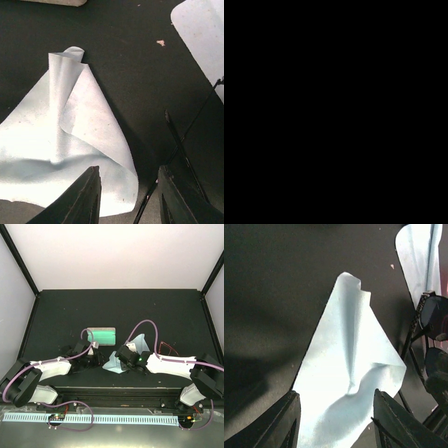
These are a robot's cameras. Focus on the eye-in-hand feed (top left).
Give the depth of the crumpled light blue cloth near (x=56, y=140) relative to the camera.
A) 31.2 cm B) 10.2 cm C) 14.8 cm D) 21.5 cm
C
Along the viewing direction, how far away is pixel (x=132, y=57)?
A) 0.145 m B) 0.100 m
A
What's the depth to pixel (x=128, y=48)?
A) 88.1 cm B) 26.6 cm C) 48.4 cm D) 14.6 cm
D
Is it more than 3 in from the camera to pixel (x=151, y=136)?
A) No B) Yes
B
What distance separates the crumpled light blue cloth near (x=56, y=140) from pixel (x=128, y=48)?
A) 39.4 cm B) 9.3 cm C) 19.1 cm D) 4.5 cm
B
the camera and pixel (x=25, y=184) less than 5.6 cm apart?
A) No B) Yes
A
